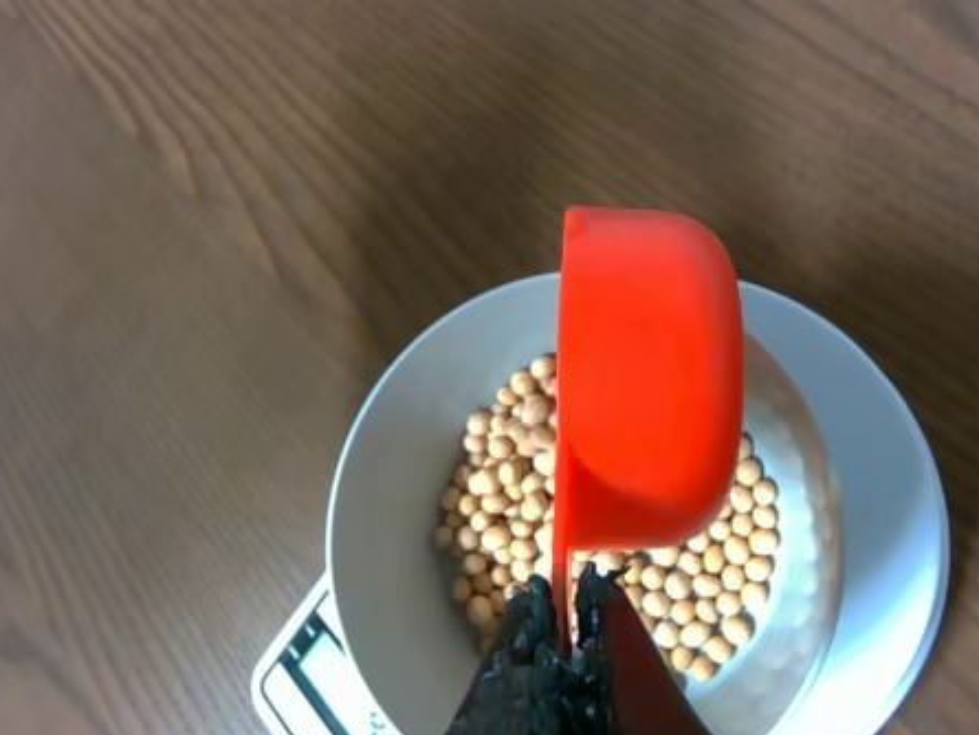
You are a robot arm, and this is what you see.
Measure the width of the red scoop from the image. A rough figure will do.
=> ~1 inch
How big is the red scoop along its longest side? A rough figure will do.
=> ~2 inches
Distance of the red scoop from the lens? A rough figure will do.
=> ~4 inches
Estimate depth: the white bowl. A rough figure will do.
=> ~7 inches
